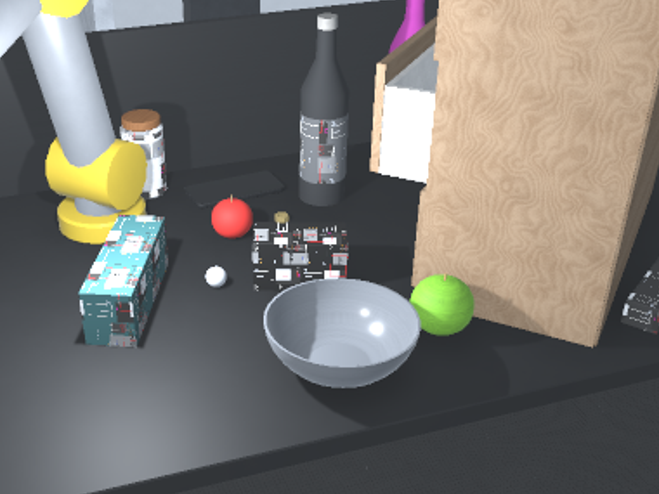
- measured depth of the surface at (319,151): 1.4m.
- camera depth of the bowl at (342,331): 1.2m.
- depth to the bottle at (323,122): 1.4m.
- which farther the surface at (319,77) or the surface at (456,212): The surface at (319,77).
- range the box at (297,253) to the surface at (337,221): 0.2m.
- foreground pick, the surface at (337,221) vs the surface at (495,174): The surface at (495,174).
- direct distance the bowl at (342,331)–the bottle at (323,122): 0.4m.
